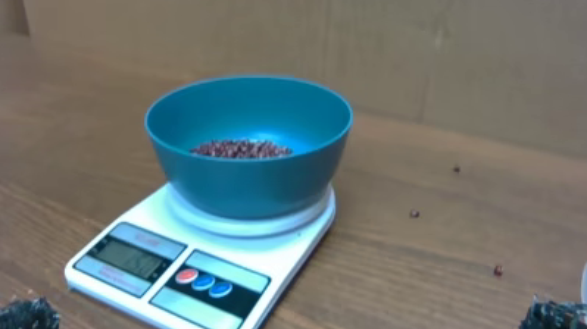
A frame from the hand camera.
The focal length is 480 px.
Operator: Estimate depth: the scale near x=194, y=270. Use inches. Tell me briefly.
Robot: Looking through the camera, the scale near x=194, y=270 is about 13.7 in away.
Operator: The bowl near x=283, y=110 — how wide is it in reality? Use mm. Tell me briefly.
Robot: The estimated width of the bowl near x=283, y=110 is 139 mm.
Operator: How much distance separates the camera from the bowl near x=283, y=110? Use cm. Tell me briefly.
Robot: The bowl near x=283, y=110 has a depth from the camera of 46.8 cm.
